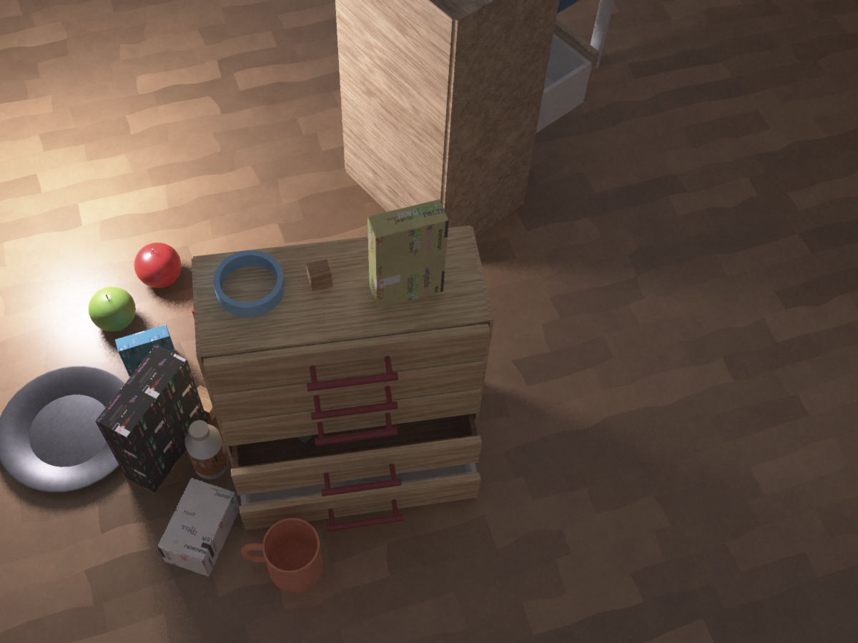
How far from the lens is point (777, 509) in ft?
5.523

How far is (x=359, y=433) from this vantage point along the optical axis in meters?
1.494

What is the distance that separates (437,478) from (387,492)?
8.2 cm

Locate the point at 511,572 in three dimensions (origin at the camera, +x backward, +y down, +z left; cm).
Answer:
(-161.3, 39.5, -13.0)

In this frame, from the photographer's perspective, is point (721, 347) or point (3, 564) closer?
point (3, 564)

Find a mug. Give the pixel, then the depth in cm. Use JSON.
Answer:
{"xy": [289, 554], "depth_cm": 161.3}

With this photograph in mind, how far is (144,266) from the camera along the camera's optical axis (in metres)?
1.817

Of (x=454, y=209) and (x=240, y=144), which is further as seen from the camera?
(x=240, y=144)

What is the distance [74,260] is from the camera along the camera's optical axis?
6.239ft

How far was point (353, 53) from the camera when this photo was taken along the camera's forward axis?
1.729 meters

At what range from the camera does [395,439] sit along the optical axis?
162.8cm

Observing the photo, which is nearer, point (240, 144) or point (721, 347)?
point (721, 347)

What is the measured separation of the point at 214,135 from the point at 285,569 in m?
0.922

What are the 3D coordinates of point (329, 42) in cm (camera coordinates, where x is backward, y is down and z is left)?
(-222.6, -60.6, 21.5)

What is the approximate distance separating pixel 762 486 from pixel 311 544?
29.46 inches

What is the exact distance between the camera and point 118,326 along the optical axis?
178.7 centimetres

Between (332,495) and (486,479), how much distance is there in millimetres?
269

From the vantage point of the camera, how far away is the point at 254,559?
5.187 feet
